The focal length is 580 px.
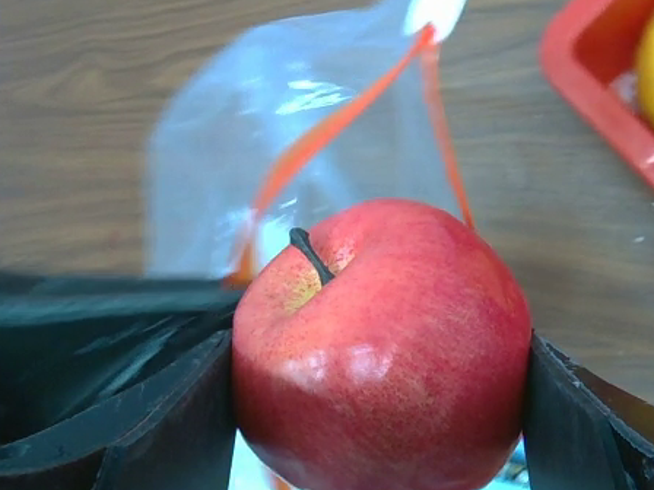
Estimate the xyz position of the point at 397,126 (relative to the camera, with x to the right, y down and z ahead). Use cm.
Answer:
(4.4, -7.2, 35.3)

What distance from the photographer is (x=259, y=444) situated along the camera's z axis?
0.127 metres

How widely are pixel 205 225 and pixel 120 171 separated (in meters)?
0.110

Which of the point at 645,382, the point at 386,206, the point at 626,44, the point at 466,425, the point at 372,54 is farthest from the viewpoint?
the point at 372,54

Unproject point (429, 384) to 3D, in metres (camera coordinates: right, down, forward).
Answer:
(0.020, 0.028, 0.112)

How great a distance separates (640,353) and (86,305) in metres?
0.266

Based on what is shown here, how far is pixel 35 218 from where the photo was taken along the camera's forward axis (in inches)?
22.66

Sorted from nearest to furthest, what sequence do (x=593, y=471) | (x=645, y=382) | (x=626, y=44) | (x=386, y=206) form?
(x=593, y=471) < (x=386, y=206) < (x=626, y=44) < (x=645, y=382)

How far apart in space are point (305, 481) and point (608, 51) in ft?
0.767

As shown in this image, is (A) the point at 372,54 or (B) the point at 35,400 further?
(A) the point at 372,54

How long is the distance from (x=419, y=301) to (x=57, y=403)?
0.100 meters

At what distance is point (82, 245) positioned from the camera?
0.537 m

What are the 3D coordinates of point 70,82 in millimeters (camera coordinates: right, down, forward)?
(-228, -145, 547)

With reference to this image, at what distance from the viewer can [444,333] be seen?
0.114 metres

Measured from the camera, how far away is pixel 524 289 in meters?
0.319

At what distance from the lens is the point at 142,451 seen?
0.283ft

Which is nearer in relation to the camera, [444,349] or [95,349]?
[444,349]

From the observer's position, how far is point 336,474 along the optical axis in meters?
0.116

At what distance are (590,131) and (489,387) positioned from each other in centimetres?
23.4

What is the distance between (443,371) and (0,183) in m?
0.612

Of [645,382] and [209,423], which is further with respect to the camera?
[645,382]

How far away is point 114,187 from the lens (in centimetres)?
51.3

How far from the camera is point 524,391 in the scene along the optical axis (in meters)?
0.131
